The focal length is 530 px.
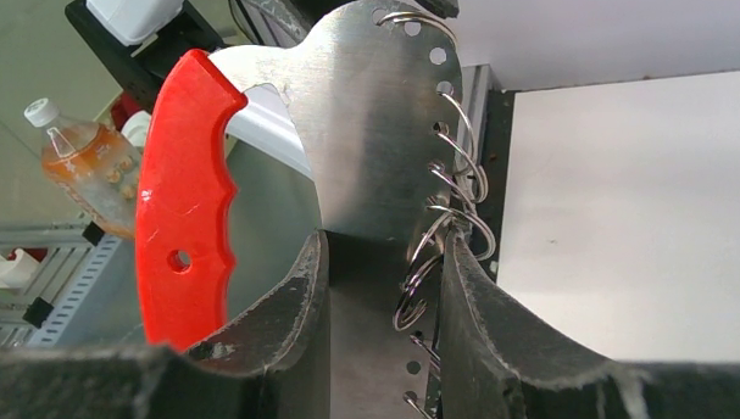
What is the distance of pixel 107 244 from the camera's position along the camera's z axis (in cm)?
71.7

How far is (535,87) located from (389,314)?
0.640m

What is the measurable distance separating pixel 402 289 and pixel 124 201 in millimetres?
576

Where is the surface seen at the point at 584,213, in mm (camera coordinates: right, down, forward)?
(211, 4, 505)

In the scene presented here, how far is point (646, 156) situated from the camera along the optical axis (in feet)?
1.717

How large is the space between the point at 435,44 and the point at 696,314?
0.392 metres

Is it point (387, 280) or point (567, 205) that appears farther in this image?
point (567, 205)

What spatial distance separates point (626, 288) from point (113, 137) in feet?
1.852

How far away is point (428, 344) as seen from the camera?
3.07 inches

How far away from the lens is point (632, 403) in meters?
0.031

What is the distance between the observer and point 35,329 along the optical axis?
0.651 meters

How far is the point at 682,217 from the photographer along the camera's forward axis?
0.465 meters

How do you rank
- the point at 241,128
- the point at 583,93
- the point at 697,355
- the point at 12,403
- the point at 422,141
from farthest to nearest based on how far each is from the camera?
the point at 583,93 → the point at 241,128 → the point at 697,355 → the point at 422,141 → the point at 12,403

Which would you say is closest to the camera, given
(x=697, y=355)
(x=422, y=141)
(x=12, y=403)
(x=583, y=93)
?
(x=12, y=403)

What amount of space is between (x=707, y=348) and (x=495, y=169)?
27.1cm

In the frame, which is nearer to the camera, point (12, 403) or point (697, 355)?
point (12, 403)

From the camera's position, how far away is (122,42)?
0.437 metres

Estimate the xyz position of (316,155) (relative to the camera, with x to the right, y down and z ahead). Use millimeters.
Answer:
(-14, -14, 138)

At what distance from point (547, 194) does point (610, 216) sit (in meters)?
0.066

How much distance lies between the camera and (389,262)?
0.142 metres

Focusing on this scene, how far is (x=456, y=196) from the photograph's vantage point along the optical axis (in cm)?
13.8

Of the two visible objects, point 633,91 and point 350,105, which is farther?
point 633,91

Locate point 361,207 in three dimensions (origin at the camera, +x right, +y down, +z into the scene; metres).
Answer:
(-0.002, -0.001, 0.139)
